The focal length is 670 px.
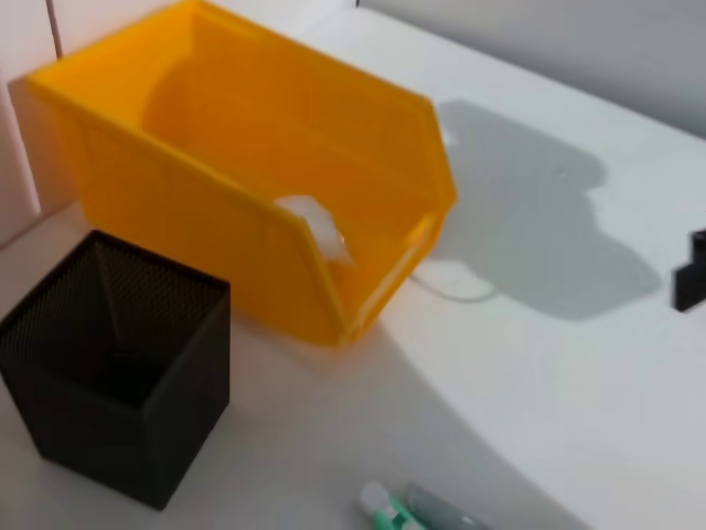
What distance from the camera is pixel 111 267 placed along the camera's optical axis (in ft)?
1.075

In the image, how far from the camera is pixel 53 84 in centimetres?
37.3

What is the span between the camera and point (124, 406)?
10.32 inches

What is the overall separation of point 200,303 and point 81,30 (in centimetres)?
19.8

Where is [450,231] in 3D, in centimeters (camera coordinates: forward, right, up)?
(51.1, 8.0, 2.8)

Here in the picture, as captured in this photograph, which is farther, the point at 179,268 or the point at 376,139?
the point at 376,139

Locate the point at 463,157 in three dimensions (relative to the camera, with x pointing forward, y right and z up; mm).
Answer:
(578, 102, 95)

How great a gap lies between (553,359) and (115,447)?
10.93 inches

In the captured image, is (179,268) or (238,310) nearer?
(179,268)

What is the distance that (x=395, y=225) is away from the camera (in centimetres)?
46.6

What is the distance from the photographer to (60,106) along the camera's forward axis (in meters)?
0.366

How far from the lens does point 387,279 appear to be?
0.394 meters

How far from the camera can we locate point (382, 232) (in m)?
0.476

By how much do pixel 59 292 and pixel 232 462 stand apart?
129 mm

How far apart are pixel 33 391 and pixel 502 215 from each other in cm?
36.8

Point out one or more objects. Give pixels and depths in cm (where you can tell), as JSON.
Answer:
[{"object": "black mesh pen holder", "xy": [121, 364]}, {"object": "white paper ball", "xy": [314, 221]}, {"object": "yellow bin", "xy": [276, 166], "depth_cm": 49.4}]

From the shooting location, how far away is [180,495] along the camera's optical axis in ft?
1.139

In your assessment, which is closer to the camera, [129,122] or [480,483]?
[480,483]
